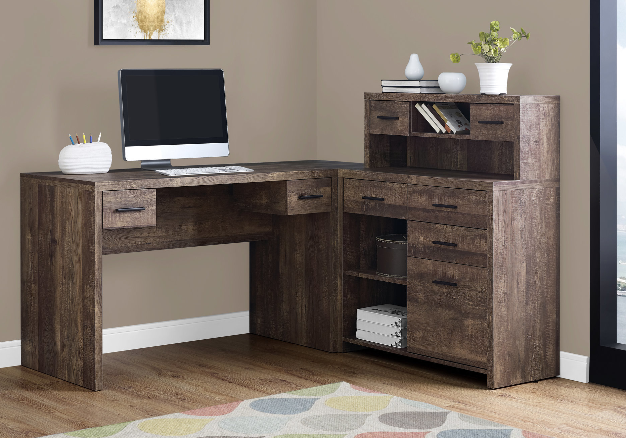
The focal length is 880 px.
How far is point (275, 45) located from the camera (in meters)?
4.75

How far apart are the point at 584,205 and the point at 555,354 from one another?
662mm

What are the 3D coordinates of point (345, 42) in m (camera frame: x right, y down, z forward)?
(0.18, -0.96, 4.78)

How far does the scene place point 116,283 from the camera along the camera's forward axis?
4.25 meters

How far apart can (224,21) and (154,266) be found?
1.30m

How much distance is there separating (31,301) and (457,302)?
1.85 metres

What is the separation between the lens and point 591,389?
12.0 feet

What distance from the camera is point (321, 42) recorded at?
4.92 meters

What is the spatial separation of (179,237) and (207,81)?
29.6 inches

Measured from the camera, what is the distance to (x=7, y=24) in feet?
12.7

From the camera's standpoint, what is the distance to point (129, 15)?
4186 mm

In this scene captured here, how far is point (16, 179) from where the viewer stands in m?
3.93

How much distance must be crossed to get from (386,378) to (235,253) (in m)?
1.24

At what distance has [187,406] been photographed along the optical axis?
133 inches

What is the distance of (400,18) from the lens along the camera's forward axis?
446cm

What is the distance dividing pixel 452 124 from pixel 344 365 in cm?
119

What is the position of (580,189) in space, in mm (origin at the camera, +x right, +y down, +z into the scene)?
(1129, -123, 3732)

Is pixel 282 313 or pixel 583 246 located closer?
pixel 583 246

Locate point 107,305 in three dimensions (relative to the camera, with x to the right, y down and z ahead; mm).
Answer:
(-982, 415, 4239)

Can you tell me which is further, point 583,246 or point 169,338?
point 169,338
